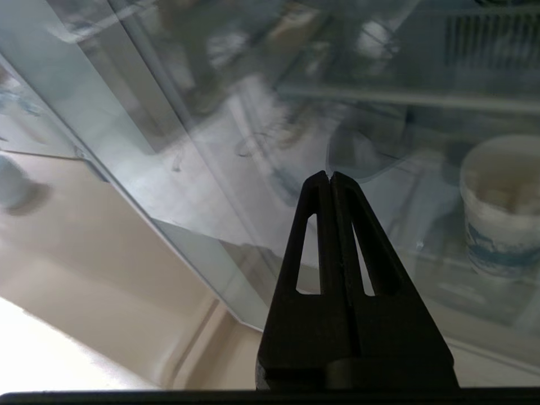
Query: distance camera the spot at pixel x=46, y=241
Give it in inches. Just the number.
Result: 24.6
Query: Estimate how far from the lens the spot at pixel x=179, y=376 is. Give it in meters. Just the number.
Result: 0.379
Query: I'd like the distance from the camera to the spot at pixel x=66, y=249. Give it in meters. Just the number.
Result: 0.592
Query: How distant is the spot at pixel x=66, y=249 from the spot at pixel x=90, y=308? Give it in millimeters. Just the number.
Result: 142
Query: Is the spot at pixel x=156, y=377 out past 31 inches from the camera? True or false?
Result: false
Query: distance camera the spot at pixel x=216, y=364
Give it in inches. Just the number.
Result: 15.3
